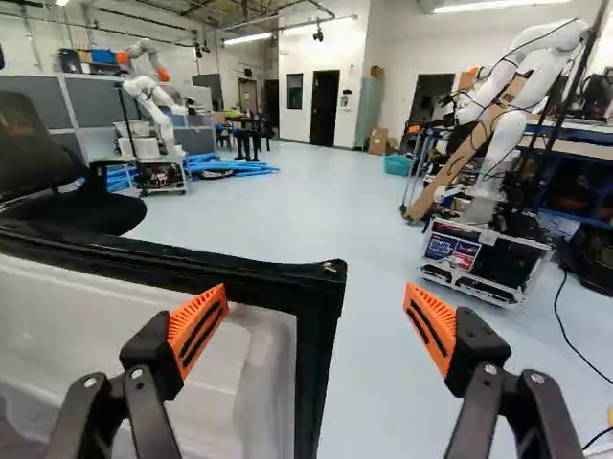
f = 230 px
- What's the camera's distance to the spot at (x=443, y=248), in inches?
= 52.8
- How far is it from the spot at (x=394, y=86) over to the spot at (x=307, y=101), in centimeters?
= 248.0
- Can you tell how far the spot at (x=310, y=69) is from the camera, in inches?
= 255.4
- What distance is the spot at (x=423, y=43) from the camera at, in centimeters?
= 531.9
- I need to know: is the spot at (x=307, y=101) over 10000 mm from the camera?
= No.
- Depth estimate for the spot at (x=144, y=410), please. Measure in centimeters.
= 8.8
